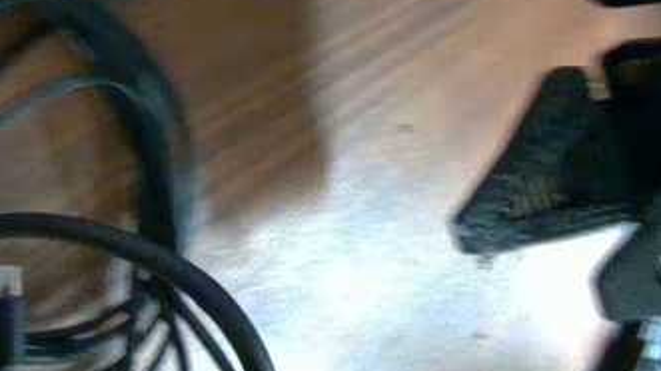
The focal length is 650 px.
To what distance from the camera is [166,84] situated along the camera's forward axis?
0.210m

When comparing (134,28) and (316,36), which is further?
(316,36)

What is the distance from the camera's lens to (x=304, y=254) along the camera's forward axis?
25.9cm

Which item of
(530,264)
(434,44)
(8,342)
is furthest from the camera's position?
(530,264)

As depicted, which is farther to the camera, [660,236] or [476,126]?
[476,126]

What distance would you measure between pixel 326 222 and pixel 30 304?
0.126 m

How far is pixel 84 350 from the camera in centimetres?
18.7

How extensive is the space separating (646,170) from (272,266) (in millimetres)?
142

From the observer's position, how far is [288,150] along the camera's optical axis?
0.830 feet

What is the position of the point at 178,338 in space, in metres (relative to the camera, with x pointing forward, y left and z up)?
(0.212, 0.050, -0.051)

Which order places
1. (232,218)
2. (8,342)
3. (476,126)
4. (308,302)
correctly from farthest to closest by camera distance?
(476,126), (308,302), (232,218), (8,342)

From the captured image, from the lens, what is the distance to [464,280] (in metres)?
0.353

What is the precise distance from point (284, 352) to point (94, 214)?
0.320ft

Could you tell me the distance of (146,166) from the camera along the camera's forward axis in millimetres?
204

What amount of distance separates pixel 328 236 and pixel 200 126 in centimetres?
7.8

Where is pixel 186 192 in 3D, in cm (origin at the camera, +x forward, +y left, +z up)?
(21.6, 4.8, -0.2)

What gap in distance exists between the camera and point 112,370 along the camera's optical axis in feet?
0.636

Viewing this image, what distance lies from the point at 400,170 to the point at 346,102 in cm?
4.8

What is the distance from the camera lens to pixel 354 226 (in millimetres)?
283

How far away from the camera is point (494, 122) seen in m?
0.378

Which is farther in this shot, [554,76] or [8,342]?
[554,76]

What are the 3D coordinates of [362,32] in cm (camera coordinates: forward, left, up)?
(28.8, -1.4, 6.7)

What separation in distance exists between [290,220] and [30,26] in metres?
0.118
